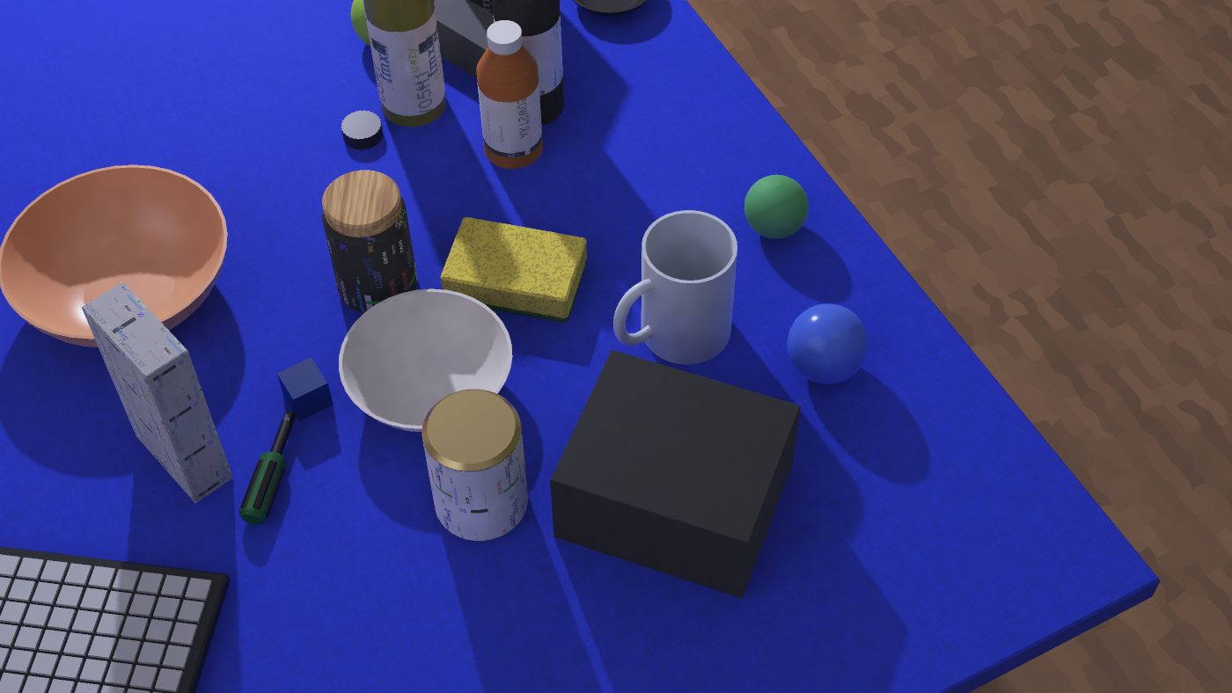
Seen from the camera, the mug at (682,305) lies at a depth of 1.4m.
The 3D distance between the ball at (776,207) and the jar at (368,238) comes to 0.4m.
The jar at (368,238) appears at a camera distance of 1.4m.
The Euclidean distance from the cube at (304,389) to the mug at (682,305) measures 0.3m.
The distance of the spot at pixel (102,199) from the spot at pixel (935,298) is about 1.4m.
